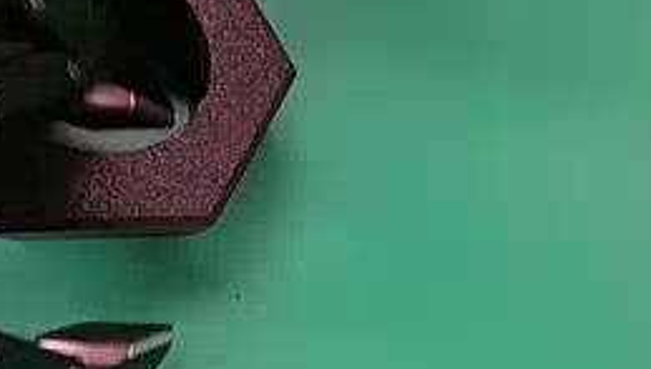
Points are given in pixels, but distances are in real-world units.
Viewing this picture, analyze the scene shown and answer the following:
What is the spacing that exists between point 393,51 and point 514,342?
0.144 m

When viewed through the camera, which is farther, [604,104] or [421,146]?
[604,104]

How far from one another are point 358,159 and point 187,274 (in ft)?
0.267

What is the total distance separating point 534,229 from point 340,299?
0.340ft

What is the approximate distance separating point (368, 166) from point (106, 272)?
0.348 feet

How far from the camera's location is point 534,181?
25.6cm

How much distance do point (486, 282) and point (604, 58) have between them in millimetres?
143

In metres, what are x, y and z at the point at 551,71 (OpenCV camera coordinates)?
(0.115, -0.058, 0.268)

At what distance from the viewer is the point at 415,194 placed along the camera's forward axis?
23.6cm

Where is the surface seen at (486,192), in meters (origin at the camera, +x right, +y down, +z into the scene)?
(0.075, 0.003, 0.247)

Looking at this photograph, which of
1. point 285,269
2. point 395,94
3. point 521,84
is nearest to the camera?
point 285,269

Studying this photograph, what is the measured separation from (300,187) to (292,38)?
2.38 inches

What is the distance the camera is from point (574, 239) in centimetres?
25.9

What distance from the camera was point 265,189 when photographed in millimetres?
217

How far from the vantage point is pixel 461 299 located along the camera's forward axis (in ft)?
0.771

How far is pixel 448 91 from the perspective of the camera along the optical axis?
248 millimetres

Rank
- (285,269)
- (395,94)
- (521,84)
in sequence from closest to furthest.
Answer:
(285,269) → (395,94) → (521,84)

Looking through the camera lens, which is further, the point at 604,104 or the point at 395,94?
the point at 604,104

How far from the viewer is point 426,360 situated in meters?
0.226

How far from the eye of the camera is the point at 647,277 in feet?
0.894

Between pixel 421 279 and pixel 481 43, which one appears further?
pixel 481 43

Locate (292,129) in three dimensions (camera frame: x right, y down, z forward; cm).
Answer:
(-1.2, -2.2, 22.3)

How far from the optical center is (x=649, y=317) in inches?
10.62
